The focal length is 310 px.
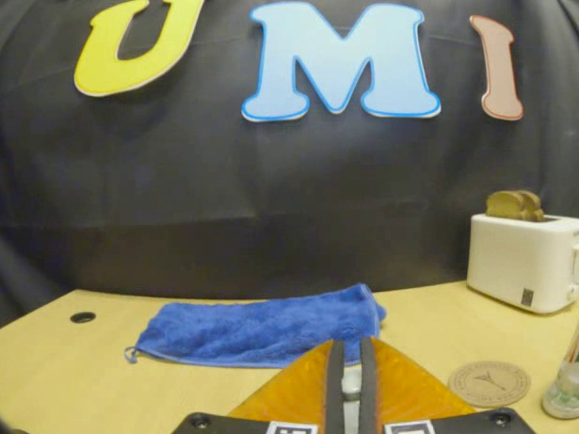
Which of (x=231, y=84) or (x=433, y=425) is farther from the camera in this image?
(x=231, y=84)

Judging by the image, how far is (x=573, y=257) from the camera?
0.308 meters

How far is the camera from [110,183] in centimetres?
53.4

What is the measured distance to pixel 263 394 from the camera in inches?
3.51

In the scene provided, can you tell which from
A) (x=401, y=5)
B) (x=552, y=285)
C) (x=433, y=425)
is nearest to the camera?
(x=433, y=425)

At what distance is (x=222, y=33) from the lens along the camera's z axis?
52.9cm

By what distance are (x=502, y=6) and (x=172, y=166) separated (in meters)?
1.005

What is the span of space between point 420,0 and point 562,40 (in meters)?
0.455

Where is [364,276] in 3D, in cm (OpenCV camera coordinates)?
(14.3, 13.3, 57.0)

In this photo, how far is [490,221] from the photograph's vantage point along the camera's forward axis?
453 millimetres

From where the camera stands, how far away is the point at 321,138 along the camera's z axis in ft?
1.759

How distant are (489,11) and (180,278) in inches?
42.43

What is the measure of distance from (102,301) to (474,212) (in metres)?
0.828

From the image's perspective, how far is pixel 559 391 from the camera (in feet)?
0.433

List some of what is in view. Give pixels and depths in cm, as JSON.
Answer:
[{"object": "small pale teapot lid", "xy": [351, 381], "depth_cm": 9.8}, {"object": "round brown coaster", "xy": [489, 384], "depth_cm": 22.2}, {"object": "folded blue towel", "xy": [261, 328], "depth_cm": 39.2}]

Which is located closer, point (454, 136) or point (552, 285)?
point (552, 285)

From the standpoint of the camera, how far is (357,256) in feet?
1.847

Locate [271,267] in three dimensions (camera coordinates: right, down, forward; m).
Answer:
(-0.036, 0.108, 0.568)
